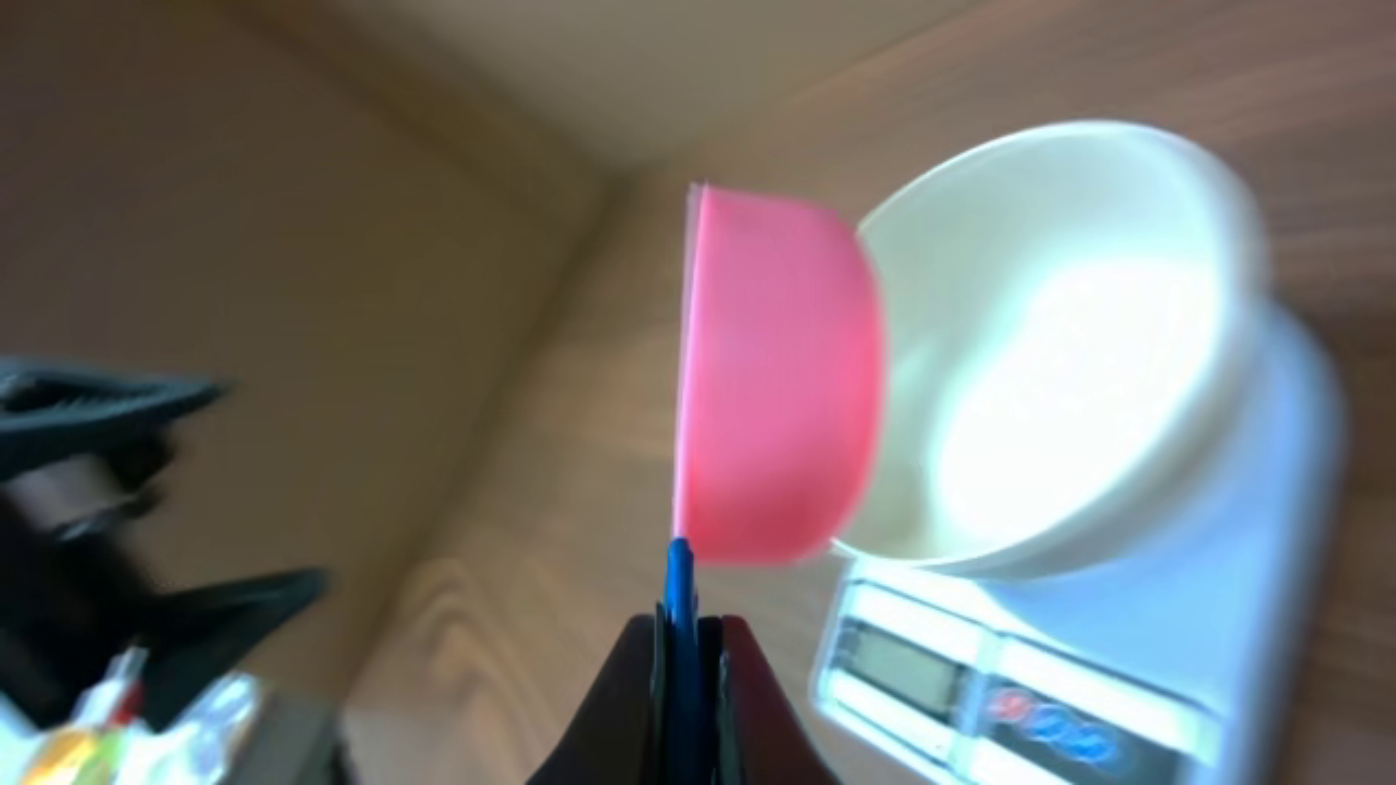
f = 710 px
[INFO] breadth of the pink scoop at (781,363): 3.2 cm
